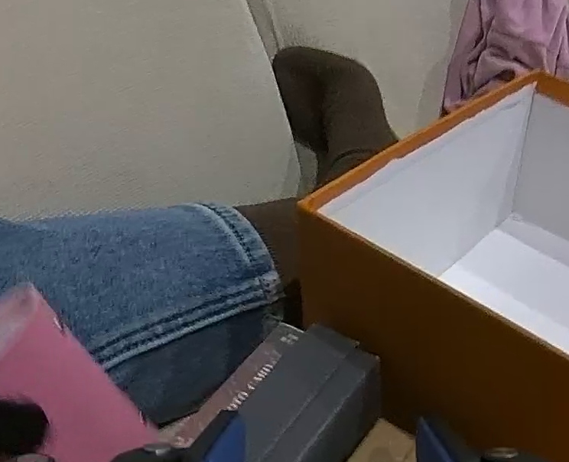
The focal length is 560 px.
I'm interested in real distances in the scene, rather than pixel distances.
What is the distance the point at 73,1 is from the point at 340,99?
0.209 m

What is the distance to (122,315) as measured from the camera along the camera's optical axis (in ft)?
0.794

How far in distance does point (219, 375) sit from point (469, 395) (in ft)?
0.442

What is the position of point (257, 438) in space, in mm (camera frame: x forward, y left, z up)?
(190, 10, -72)

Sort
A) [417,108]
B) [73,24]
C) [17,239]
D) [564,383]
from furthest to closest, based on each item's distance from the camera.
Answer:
[417,108]
[73,24]
[17,239]
[564,383]

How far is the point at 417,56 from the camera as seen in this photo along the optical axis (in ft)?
1.702

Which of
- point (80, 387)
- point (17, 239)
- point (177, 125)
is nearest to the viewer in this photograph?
point (80, 387)

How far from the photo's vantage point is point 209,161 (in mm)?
401

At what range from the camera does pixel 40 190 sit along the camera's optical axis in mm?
328

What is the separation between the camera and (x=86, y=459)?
17.7cm

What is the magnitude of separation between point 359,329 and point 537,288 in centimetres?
17.0

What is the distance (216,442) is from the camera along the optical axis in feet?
0.359

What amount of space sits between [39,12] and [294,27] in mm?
199

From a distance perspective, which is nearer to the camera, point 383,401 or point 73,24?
point 383,401

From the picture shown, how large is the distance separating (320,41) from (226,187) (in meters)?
0.146

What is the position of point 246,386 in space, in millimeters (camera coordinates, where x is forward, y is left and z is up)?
(228, 16, -63)

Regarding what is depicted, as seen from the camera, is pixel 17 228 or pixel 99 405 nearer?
pixel 99 405

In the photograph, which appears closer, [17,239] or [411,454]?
[411,454]

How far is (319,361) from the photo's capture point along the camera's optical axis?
0.703 ft

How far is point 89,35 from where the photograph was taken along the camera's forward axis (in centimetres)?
34.8

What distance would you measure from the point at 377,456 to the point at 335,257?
7.4cm

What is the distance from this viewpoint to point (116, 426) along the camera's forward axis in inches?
7.48

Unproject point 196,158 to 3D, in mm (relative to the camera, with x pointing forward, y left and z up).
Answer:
(395, 61, 51)
